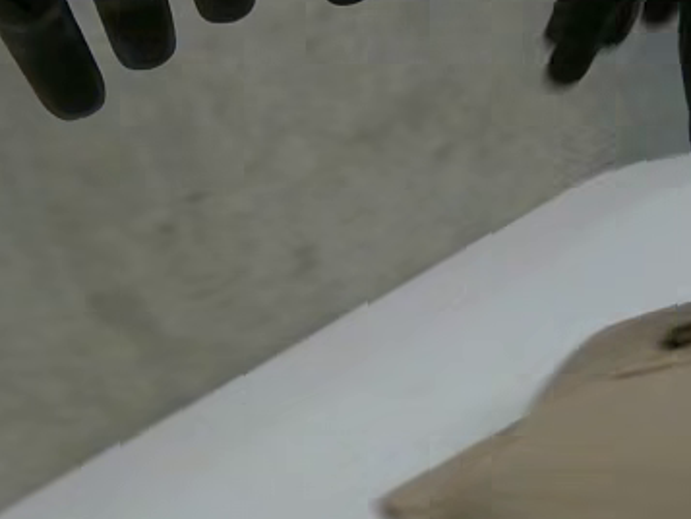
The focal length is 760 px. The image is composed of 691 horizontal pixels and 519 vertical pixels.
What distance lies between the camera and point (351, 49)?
776mm

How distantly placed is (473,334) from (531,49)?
0.437m

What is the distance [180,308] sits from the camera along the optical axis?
2.233 feet

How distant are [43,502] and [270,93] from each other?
1.340ft

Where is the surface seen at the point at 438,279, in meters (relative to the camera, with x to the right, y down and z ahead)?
(0.095, 0.021, 0.773)

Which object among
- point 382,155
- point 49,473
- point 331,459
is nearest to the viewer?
point 331,459

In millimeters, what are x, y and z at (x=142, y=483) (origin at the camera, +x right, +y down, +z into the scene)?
(-152, 168, 567)

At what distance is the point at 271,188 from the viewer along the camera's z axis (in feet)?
2.391

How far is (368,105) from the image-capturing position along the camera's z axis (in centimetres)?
78.5

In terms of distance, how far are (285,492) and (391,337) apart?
0.215 meters

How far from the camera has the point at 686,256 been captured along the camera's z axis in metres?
0.620

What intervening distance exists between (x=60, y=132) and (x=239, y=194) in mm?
162

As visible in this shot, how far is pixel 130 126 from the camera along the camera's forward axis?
66.4cm

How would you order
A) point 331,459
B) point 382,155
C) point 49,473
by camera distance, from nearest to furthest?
point 331,459
point 49,473
point 382,155

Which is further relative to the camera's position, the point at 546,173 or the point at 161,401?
the point at 546,173

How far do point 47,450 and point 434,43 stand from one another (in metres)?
0.559

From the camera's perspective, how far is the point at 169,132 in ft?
2.234

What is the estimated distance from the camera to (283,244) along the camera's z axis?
733 mm

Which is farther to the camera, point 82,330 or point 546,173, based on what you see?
point 546,173

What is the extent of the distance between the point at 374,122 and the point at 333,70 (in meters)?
0.067

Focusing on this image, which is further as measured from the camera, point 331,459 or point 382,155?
point 382,155

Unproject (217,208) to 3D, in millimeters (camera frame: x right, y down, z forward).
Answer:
(-116, -46, 702)

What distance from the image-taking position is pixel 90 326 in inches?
25.26
